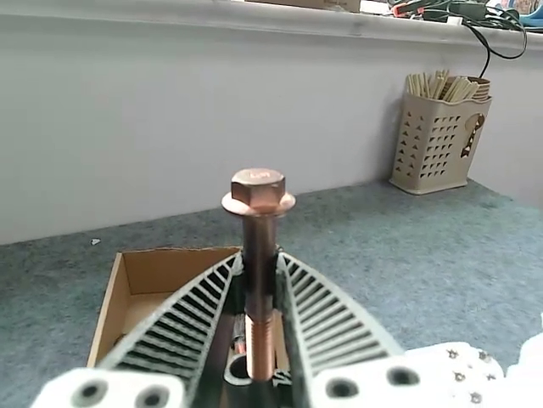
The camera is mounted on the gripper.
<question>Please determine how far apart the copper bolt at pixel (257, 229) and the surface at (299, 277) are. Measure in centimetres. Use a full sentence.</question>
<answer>Between the copper bolt at pixel (257, 229) and the surface at (299, 277), the distance is 1.9 centimeters.</answer>
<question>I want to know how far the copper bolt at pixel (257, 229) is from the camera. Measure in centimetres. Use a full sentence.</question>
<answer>The distance from the camera to the copper bolt at pixel (257, 229) is 11.4 centimeters.</answer>
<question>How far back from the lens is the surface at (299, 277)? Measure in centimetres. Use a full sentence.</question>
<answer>From where the picture was taken, the surface at (299, 277) is about 11.2 centimeters away.</answer>
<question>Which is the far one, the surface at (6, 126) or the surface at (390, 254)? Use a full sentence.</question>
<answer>Checking the surface at (6, 126) against the surface at (390, 254), the farther from the camera turns out to be the surface at (390, 254).</answer>
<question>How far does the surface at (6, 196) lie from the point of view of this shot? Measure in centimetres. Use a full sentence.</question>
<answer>The z-distance from the camera to the surface at (6, 196) is 42.4 centimeters.</answer>
